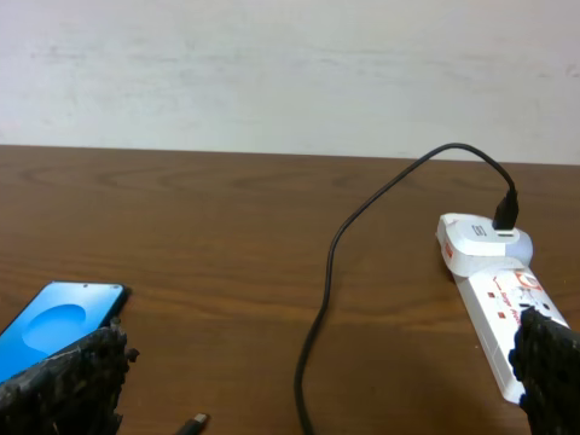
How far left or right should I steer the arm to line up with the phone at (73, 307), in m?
0.193 left

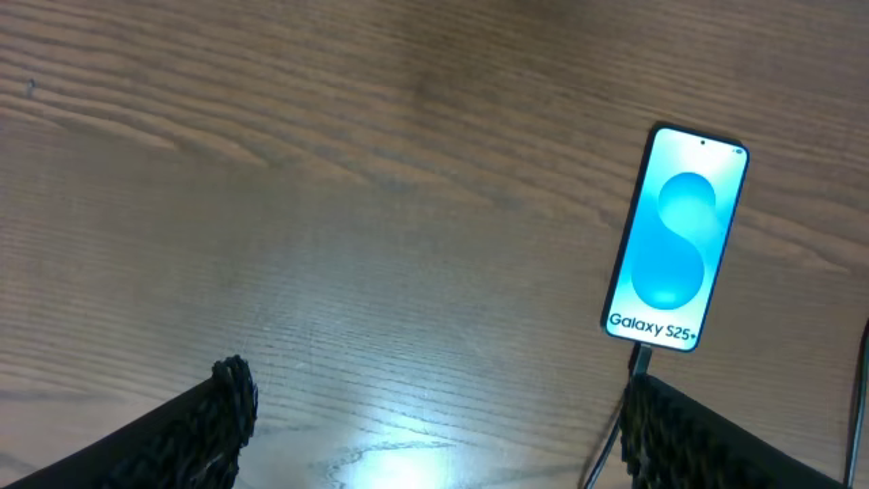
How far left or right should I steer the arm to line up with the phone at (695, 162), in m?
0.186 right

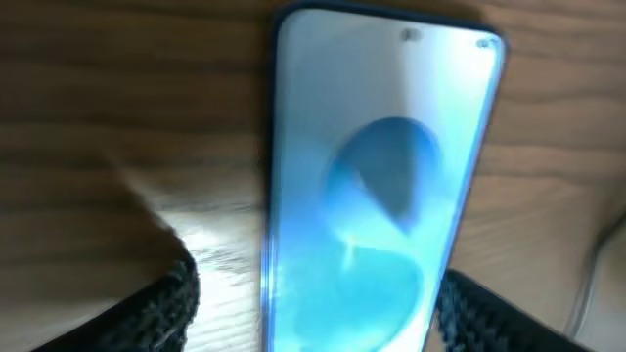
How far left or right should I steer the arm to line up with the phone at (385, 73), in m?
0.020 right

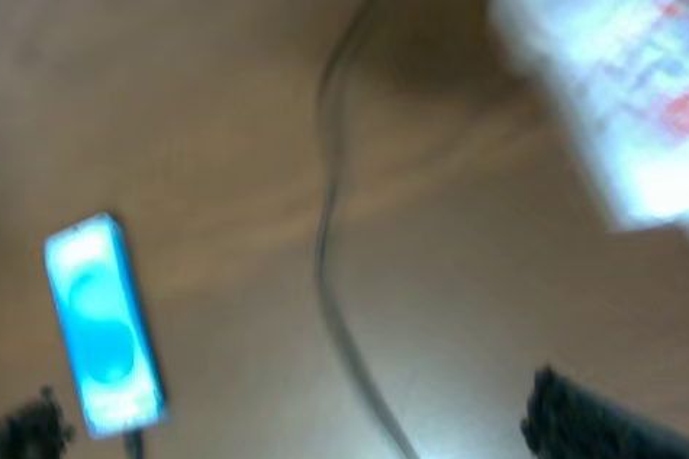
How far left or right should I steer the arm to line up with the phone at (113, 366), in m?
0.125 left

